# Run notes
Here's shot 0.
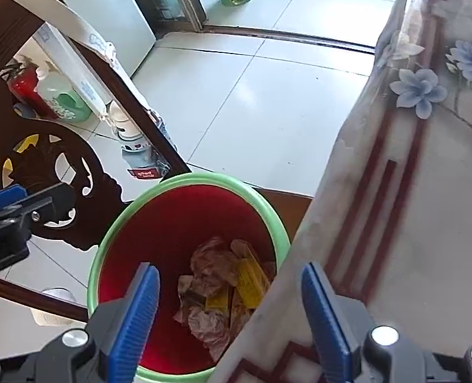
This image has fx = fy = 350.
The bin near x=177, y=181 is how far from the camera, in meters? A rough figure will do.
Maybe 0.42 m.

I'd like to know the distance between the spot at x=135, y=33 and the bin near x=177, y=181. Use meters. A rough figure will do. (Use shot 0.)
approx 1.46 m

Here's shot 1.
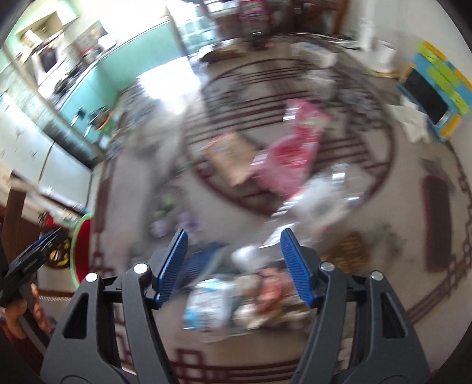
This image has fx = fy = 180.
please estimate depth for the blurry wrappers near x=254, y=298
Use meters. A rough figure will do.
0.16 m.

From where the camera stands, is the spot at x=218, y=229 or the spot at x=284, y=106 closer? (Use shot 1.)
Closer: the spot at x=218, y=229

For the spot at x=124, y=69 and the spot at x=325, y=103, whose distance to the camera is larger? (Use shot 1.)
It would be the spot at x=124, y=69.

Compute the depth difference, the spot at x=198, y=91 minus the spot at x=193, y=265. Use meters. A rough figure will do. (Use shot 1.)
by 0.17 m

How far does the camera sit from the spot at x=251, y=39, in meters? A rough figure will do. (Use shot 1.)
That's 0.42 m.

